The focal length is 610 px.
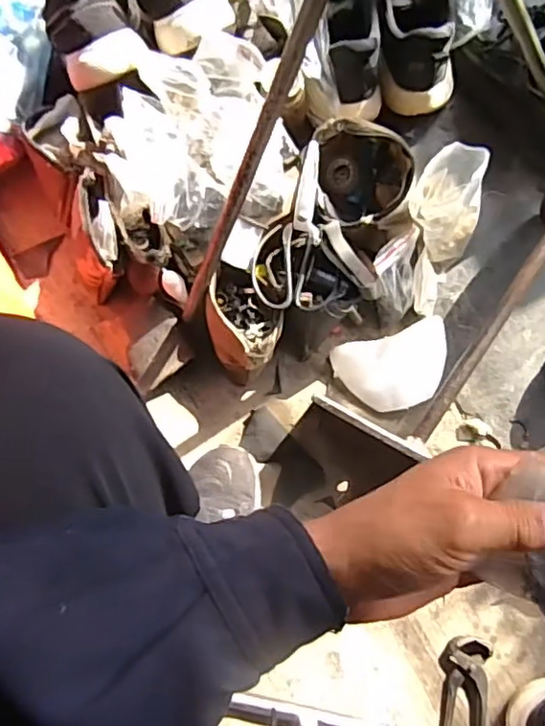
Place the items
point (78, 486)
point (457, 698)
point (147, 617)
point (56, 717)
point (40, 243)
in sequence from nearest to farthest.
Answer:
1. point (56, 717)
2. point (147, 617)
3. point (78, 486)
4. point (457, 698)
5. point (40, 243)

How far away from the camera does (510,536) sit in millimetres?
259

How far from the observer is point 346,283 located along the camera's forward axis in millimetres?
654

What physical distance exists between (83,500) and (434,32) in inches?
23.38

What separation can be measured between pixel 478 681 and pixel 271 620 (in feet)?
1.579

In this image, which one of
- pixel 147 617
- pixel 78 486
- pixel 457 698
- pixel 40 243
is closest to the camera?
pixel 147 617

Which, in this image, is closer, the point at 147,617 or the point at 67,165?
the point at 147,617

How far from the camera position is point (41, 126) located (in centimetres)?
66.8

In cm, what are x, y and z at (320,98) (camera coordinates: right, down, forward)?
(5.9, -29.8, 72.2)

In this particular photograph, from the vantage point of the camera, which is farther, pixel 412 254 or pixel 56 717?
pixel 412 254

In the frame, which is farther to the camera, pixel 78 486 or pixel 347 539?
pixel 78 486

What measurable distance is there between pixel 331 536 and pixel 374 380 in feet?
1.399

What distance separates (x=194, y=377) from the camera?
715 millimetres

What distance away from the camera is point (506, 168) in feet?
2.438

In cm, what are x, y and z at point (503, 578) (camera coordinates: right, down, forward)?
(12.0, 11.2, 30.0)

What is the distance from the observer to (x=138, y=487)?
1.102ft

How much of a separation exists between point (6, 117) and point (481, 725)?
807 mm

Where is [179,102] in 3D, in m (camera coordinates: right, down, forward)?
(-0.092, -0.270, 0.682)

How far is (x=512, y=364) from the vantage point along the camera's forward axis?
2.287 feet

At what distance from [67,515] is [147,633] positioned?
0.077 m

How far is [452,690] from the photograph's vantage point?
62.2 centimetres

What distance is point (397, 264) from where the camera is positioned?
26.07 inches

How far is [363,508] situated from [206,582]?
0.075 metres
